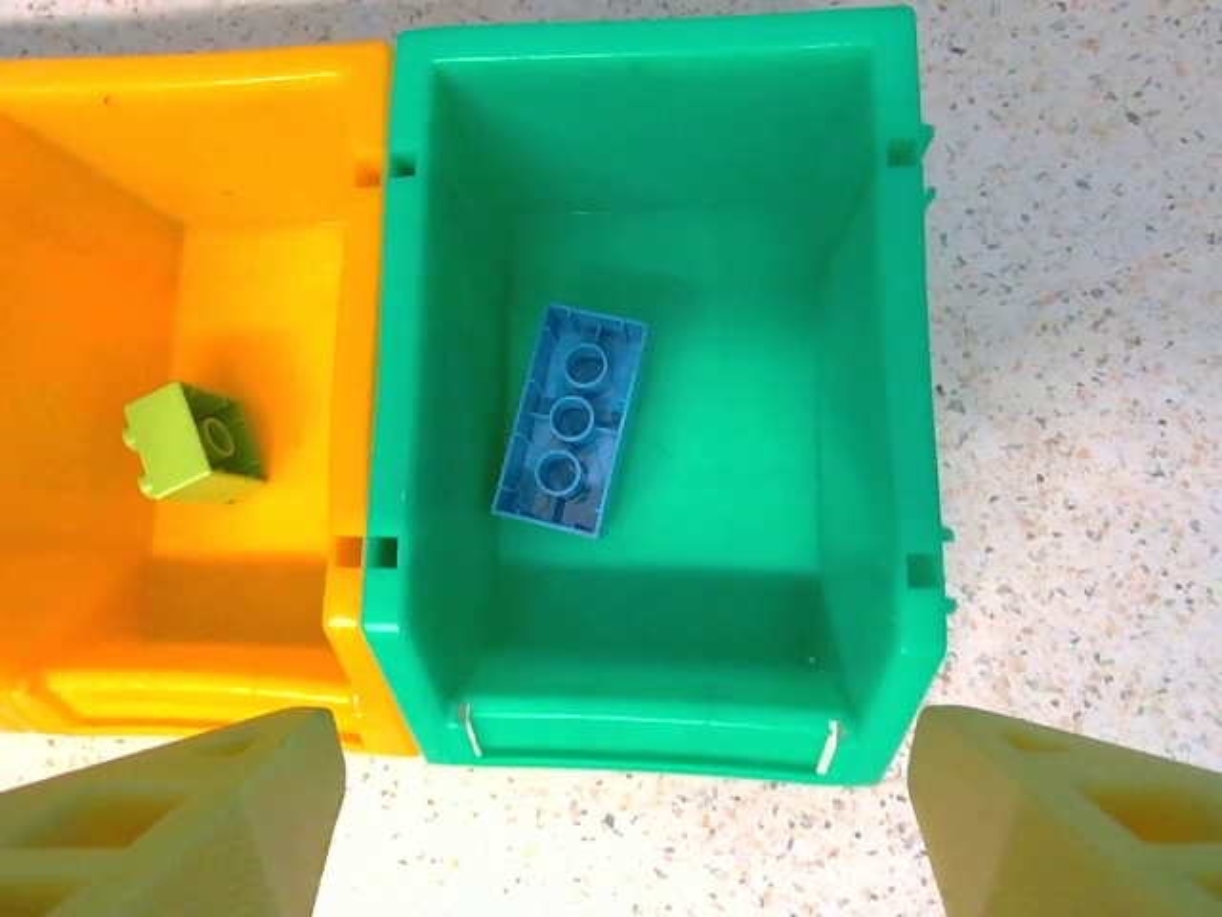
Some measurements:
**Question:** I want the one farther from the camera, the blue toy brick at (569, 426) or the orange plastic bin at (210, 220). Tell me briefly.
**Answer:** Probably the orange plastic bin.

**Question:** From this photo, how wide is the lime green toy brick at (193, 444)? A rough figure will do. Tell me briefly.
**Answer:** Approximately 3 centimeters.

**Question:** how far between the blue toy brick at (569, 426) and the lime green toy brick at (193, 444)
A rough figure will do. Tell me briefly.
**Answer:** 11 centimeters

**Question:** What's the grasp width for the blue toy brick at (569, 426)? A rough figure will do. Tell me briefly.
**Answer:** About 3 centimeters, judging by the image.

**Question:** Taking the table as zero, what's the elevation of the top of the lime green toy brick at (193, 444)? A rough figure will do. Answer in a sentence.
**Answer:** It reaches 4 centimeters.

